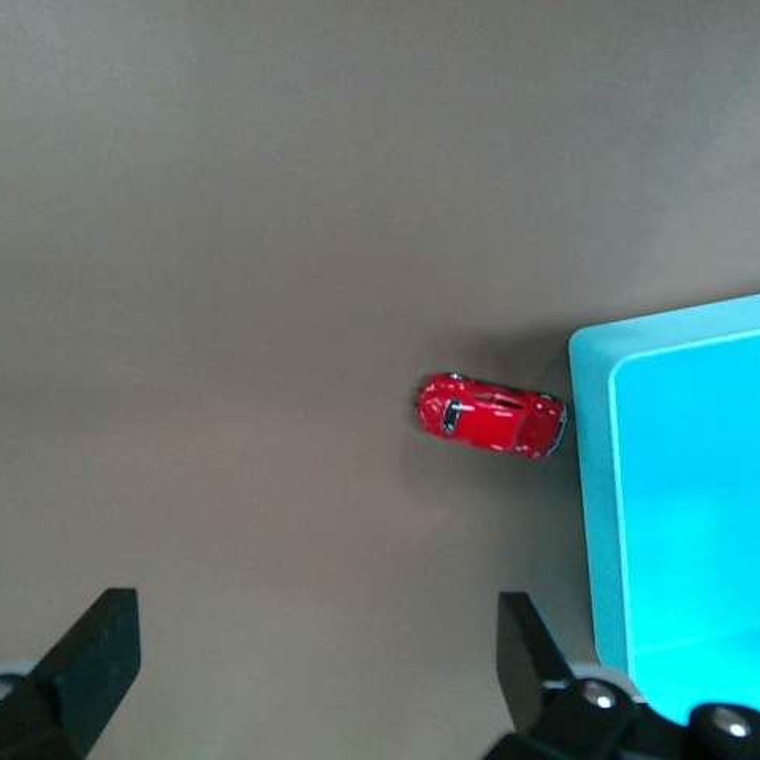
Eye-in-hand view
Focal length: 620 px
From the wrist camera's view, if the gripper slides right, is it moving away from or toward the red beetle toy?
Toward.

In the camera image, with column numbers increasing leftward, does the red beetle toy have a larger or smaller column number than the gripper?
Smaller.

